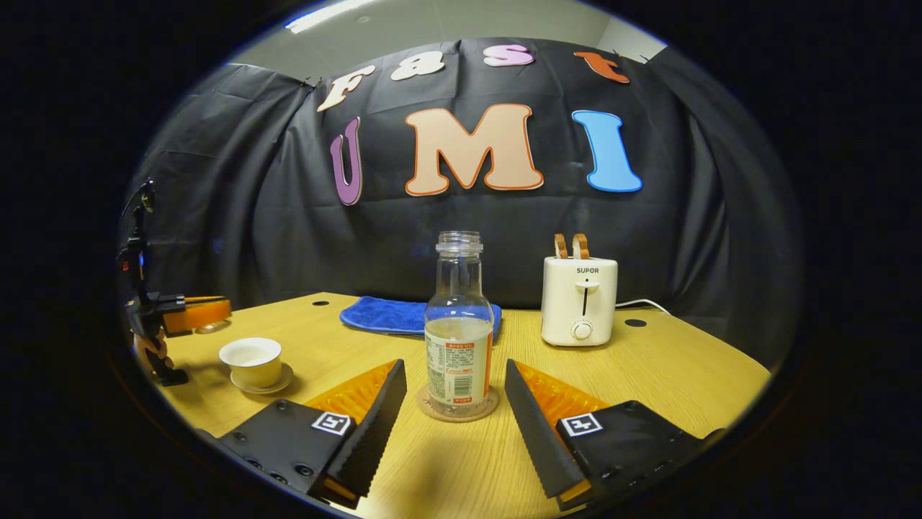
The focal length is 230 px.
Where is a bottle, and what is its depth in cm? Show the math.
Pixel: (459, 311)
Edges: (425, 324), (493, 324)
Apparent span = 493 - 425 = 68 px
True span ≈ 5.4 cm
Depth = focal length * true span / apparent span = 230 * 5.4 / 68 = 18.3 cm
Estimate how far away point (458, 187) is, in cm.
59.0
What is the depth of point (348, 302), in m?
0.672
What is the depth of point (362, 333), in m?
0.426
